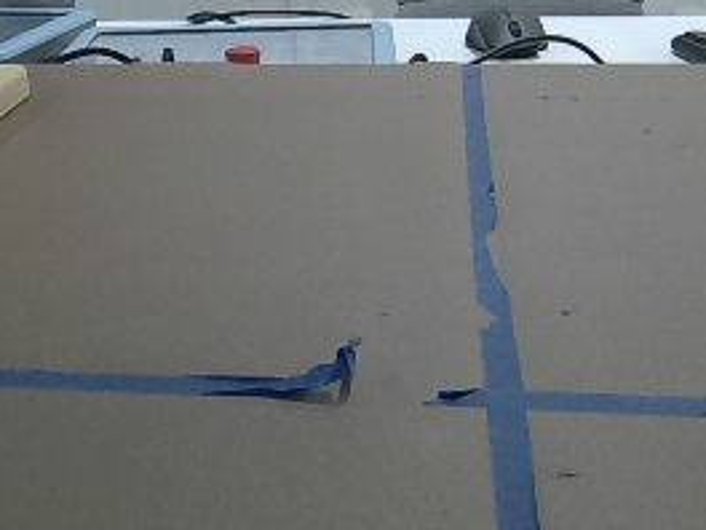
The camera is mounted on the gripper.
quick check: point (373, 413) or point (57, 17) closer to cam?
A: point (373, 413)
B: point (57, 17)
A
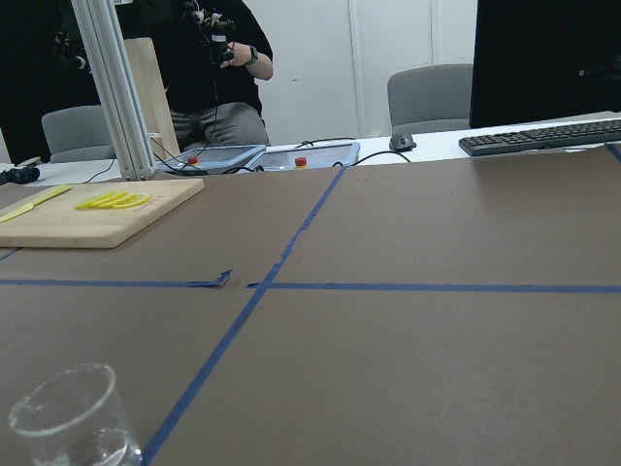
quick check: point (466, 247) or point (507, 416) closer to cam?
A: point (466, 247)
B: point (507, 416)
B
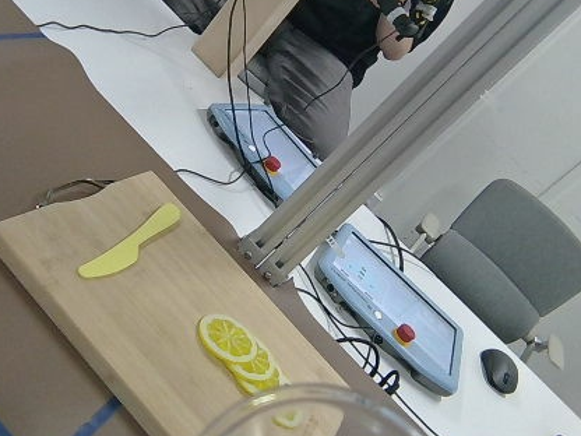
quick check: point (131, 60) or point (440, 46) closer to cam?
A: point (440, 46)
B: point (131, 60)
A
